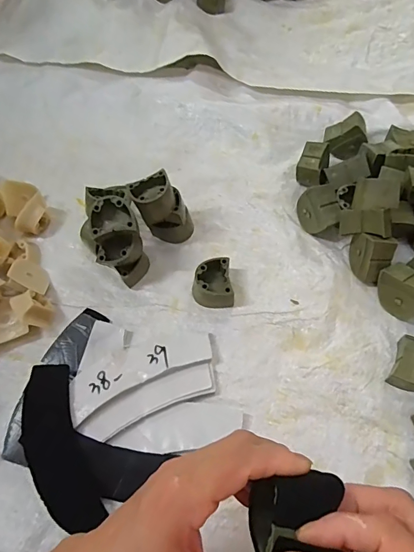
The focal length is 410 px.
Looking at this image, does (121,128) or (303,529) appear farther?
(121,128)

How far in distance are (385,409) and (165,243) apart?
0.291 m

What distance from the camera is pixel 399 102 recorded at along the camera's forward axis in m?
0.543

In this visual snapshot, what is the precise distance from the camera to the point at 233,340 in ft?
1.375

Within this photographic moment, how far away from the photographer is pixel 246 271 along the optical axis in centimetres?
45.5

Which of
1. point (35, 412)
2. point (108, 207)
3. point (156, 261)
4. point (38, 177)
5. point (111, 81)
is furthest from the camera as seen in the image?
point (111, 81)

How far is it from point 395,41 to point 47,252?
60.6cm

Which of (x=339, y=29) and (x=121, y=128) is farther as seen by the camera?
(x=339, y=29)

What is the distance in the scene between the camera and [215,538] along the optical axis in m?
0.333

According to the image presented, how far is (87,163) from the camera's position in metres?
0.541

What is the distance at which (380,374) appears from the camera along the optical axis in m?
0.387

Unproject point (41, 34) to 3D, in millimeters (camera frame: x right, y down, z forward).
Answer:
(-272, -397, 681)

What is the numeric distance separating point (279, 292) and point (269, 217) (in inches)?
4.01

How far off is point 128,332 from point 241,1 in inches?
24.52

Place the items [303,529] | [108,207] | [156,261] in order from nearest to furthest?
[303,529], [108,207], [156,261]

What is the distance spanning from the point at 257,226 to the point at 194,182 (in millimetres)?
103

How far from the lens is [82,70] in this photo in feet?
2.061

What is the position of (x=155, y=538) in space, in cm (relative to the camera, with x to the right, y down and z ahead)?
(-2.6, 13.3, 20.5)

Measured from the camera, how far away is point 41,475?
342 millimetres

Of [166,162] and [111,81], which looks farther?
[111,81]

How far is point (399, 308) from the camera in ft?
1.331

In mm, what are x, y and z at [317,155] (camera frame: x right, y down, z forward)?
(132, -143, 485)

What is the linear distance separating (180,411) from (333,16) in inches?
26.04
